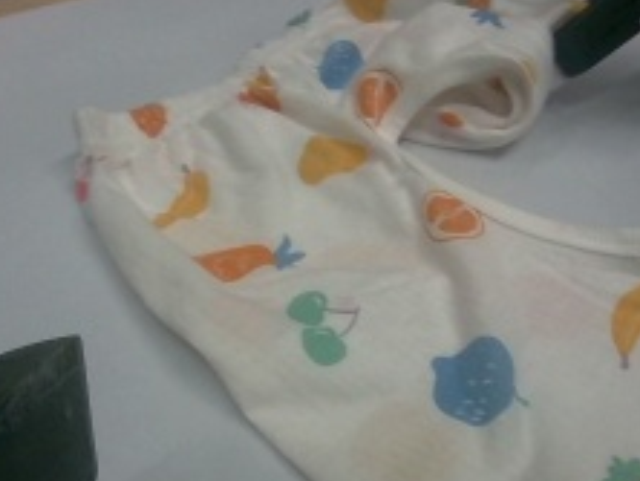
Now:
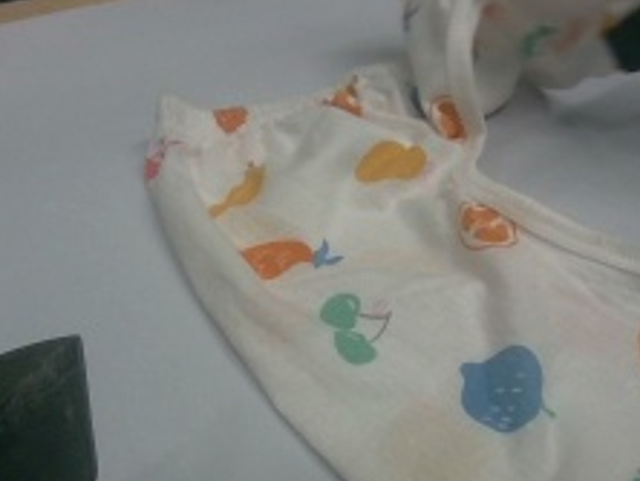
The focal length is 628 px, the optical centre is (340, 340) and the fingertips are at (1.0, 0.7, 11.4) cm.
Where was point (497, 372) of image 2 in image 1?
[468, 365]
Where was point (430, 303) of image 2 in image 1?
[398, 299]
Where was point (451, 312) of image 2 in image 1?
[419, 306]
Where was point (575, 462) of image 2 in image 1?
[549, 452]
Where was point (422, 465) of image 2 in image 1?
[394, 465]
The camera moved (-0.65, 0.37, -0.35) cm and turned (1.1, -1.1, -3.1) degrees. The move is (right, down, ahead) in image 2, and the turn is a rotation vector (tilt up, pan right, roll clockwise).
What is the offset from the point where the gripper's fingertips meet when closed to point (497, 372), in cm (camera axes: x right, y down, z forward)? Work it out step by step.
In image 1: (468, 365)
Lens distortion: small
Without the rotation = (468, 365) rotated by (-1.1, 1.1, 3.1) degrees = (479, 384)
Disparity in x = 479 - 497 = -18 px
Pixels from centre = 479 - 340 = 139 px
Depth = (focal length · move right - pixels from centre · move ahead) / disparity = (628 · (-0.65) - 139 · (-0.35)) / (-18) = (-408.2 - (-48.65)) / (-18) = -359.55 / (-18) = 20.0 cm
Right of the camera = (x - centre x) · depth / focal length = (497 - 340) · 20.0 / 628 = 5.0 cm
Down from the camera = (y - centre y) · depth / focal length = (372 - 340) · 20.0 / 628 = 1.0 cm
From the fingertips = (right, down, depth) - fingertips = (5.0, 1.0, 20.0) - (1.0, 0.7, 11.4) = (4.0, 0.3, 8.6) cm
Is that point where the fingertips would close? no
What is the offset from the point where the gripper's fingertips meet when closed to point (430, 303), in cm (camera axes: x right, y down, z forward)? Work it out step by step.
In image 1: (398, 299)
Lens distortion: small
Without the rotation = (398, 299) rotated by (-1.1, 1.1, 3.1) degrees = (412, 315)
Disparity in x = 412 - 430 = -18 px
Pixels from centre = 412 - 340 = 72 px
Depth = (focal length · move right - pixels from centre · move ahead) / disparity = (628 · (-0.65) - 72 · (-0.35)) / (-18) = (-408.2 - (-25.2)) / (-18) = -383 / (-18) = 21.3 cm
Right of the camera = (x - centre x) · depth / focal length = (430 - 340) · 21.3 / 628 = 3.1 cm
Down from the camera = (y - centre y) · depth / focal length = (303 - 340) · 21.3 / 628 = -1.3 cm
From the fingertips = (right, down, depth) - fingertips = (3.1, -1.3, 21.3) - (1.0, 0.7, 11.4) = (2.1, -2.0, 9.9) cm
Is that point where the fingertips would close? no
